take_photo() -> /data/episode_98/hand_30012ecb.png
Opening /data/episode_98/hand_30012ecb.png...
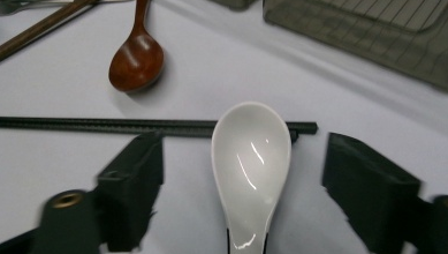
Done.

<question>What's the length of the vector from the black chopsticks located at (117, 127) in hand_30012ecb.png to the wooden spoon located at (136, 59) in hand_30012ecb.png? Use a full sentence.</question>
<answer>Measured in 3D, the distance from the black chopsticks located at (117, 127) in hand_30012ecb.png to the wooden spoon located at (136, 59) in hand_30012ecb.png is 0.057 metres.</answer>
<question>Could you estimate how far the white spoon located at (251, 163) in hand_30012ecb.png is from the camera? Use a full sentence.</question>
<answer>The white spoon located at (251, 163) in hand_30012ecb.png appears at a camera distance of 0.134 metres.</answer>
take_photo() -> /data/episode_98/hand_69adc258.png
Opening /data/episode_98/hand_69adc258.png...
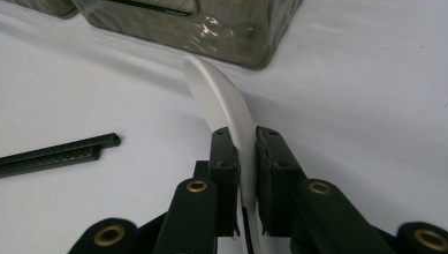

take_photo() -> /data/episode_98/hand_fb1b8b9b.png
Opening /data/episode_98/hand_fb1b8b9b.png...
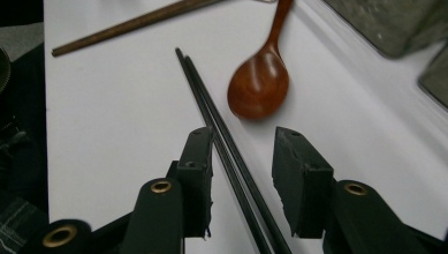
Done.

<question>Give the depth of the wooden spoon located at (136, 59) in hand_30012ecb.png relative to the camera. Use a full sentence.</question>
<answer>Relative to the camera, the wooden spoon located at (136, 59) in hand_30012ecb.png sits at a depth of 0.188 metres.</answer>
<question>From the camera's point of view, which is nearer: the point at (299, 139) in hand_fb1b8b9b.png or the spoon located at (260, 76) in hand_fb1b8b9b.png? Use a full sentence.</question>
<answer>The point at (299, 139) in hand_fb1b8b9b.png and the spoon located at (260, 76) in hand_fb1b8b9b.png differ in depth, and the closer of them is the point at (299, 139) in hand_fb1b8b9b.png.</answer>
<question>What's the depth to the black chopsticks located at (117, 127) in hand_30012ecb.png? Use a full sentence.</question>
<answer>Looking through the camera, the black chopsticks located at (117, 127) in hand_30012ecb.png is about 0.165 metres away.</answer>
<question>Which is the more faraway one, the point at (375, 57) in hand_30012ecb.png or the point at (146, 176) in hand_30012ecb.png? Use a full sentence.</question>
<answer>Of the two, the point at (375, 57) in hand_30012ecb.png and the point at (146, 176) in hand_30012ecb.png, the farther is the point at (375, 57) in hand_30012ecb.png.</answer>
